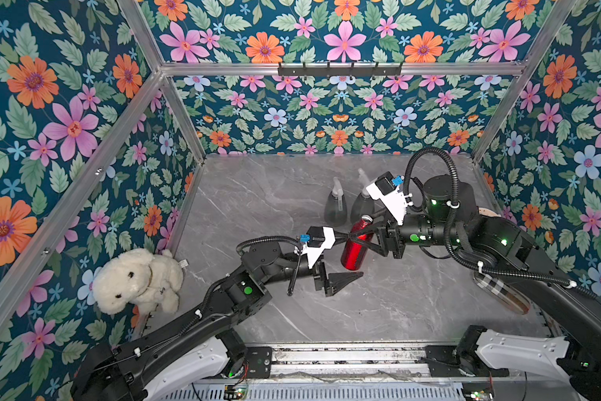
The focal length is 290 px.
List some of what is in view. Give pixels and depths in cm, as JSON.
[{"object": "cream plush teddy bear", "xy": [134, 277], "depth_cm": 73.5}]
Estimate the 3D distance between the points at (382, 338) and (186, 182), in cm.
92.6
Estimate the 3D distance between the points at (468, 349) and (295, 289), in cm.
47.6
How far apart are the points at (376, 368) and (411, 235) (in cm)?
45.3
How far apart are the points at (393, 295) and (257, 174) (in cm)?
68.0
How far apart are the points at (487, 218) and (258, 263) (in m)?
0.400
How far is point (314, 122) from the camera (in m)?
1.145
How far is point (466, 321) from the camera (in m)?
0.822
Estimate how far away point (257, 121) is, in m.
1.133
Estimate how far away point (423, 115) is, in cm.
111.5
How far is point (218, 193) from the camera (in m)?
1.107
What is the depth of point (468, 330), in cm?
69.4
